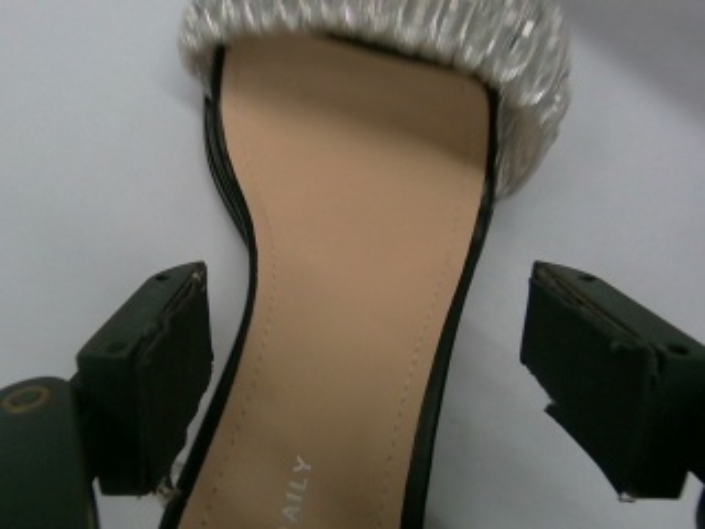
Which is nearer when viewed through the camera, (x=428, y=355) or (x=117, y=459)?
(x=117, y=459)

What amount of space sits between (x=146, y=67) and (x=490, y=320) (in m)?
0.134

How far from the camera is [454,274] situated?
123 mm

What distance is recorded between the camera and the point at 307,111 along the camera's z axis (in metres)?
0.129

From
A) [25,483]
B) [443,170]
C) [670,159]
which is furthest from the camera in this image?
[670,159]

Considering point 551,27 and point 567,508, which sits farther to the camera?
point 567,508

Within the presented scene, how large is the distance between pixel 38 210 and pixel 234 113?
74 millimetres

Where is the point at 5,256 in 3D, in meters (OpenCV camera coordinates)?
(-0.109, -0.002, 0.143)

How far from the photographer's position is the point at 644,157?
151 mm

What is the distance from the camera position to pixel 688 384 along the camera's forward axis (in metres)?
0.067

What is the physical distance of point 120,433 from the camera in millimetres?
66

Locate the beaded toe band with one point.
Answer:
(377, 34)

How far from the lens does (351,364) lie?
0.115 meters

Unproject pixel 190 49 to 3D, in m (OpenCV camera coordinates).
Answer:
(-0.046, -0.061, 0.132)

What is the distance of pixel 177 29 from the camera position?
15.2 centimetres

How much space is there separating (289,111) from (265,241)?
0.037 m

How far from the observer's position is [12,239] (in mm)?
144
